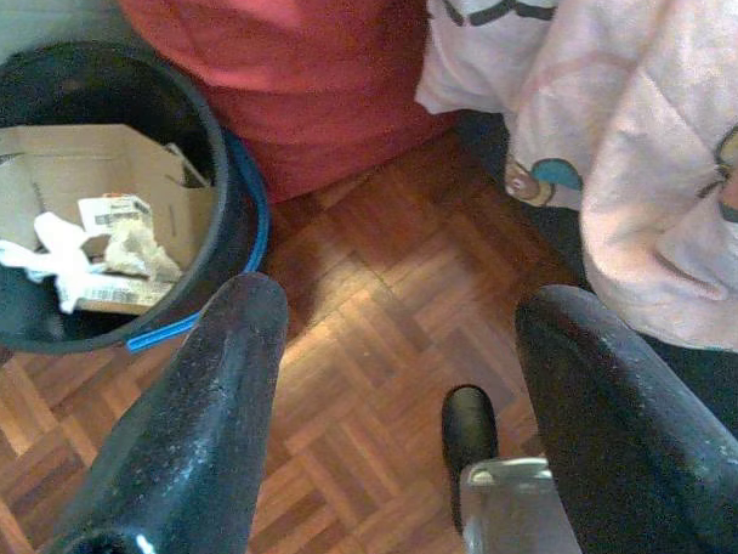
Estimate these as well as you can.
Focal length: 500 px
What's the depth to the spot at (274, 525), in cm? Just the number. 64.9
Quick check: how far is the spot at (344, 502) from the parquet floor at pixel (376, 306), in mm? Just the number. 264
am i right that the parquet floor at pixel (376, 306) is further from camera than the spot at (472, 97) Yes
